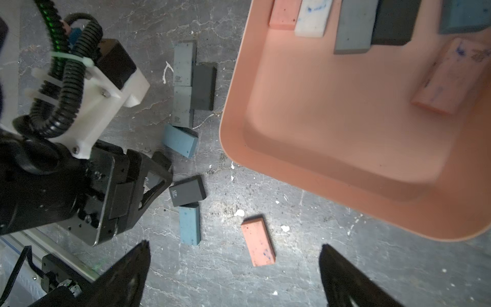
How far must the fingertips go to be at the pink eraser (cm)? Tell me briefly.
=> About 10.1 centimetres from the pink eraser.
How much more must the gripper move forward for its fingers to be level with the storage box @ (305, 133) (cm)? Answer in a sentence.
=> It's 9.9 centimetres.
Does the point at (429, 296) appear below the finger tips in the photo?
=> Yes.
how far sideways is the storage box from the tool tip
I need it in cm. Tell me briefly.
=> About 6.6 centimetres right, I think.
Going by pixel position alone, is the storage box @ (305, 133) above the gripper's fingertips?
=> Yes.
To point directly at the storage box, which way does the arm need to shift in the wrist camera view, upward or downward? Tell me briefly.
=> Up.
